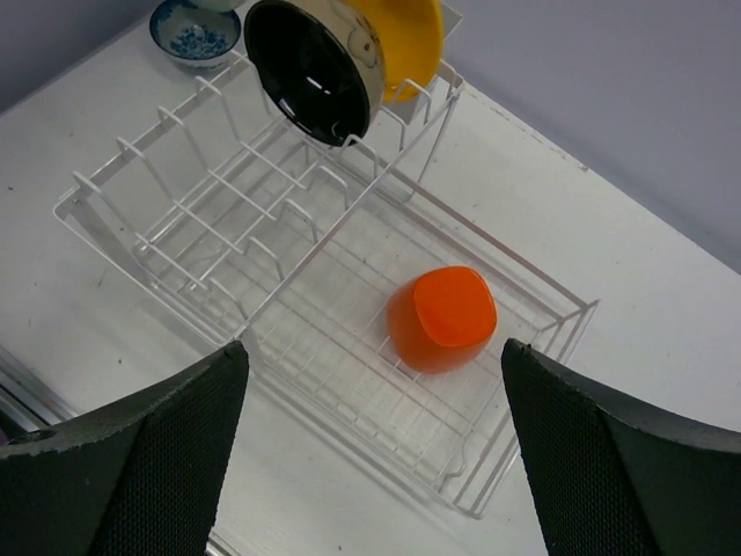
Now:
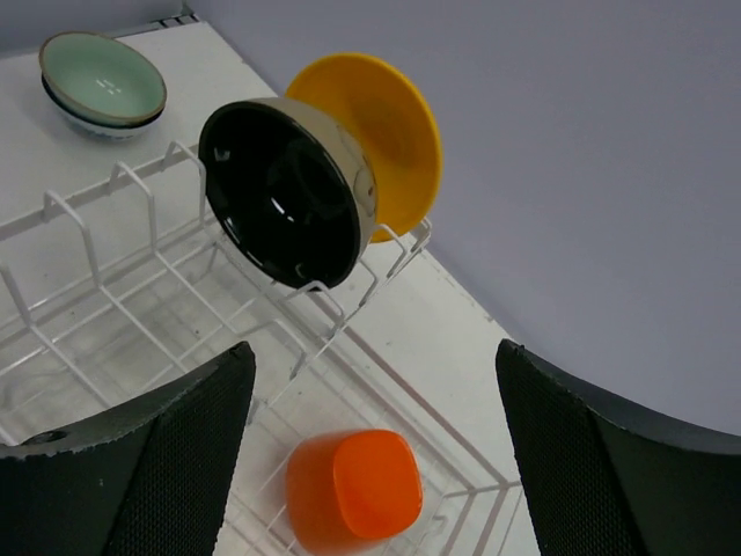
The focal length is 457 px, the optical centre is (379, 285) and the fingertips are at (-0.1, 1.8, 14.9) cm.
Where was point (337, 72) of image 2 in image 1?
out of view
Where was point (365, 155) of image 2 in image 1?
[359, 17]
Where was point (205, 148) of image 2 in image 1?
[250, 49]
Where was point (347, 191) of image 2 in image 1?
[344, 50]
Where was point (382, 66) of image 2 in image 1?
out of view
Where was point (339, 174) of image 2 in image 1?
[333, 37]
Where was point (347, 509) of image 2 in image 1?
[429, 327]
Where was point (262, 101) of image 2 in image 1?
out of view
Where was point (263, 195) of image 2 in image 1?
[302, 76]
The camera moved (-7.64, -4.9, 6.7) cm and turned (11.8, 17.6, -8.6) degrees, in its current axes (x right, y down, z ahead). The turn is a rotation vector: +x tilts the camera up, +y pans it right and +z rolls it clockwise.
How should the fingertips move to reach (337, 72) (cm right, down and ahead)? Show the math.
In image 1: out of view, so can't triangulate
Depth by eye: about 28.9 cm
Right of the camera = (x - centre x) * depth / focal length = (337 - 379) * 28.9 / 457 = -2.7 cm
Down from the camera = (y - centre y) * depth / focal length = (72 - 285) * 28.9 / 457 = -13.5 cm
From the fingertips = (right, down, depth) - fingertips = (-2.7, -13.5, 28.9) - (-0.1, 1.8, 14.9) = (-2.6, -15.3, 14.0) cm
Between the fingers? no
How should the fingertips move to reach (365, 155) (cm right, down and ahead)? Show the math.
In image 1: (359, 17)
Lens distortion: small
Corrected for the turn = (359, 17) rotated by (-11.8, -17.6, 8.6) degrees = (254, 112)
Parallax in x = 254 - 365 = -111 px
Pixels from centre = 254 - 379 = -125 px
Depth = (focal length * move right - pixels from centre * move ahead) / parallax = (457 * (-7.64) - (-125) * 6.7) / (-111) = (-3491.48 - (-837.5)) / (-111) = -2653.98 / (-111) = 23.9 cm
Right of the camera = (x - centre x) * depth / focal length = (365 - 379) * 23.9 / 457 = -0.7 cm
Down from the camera = (y - centre y) * depth / focal length = (155 - 285) * 23.9 / 457 = -6.8 cm
From the fingertips = (right, down, depth) - fingertips = (-0.7, -6.8, 23.9) - (-0.1, 1.8, 14.9) = (-0.6, -8.6, 9.0) cm
Between the fingers? no
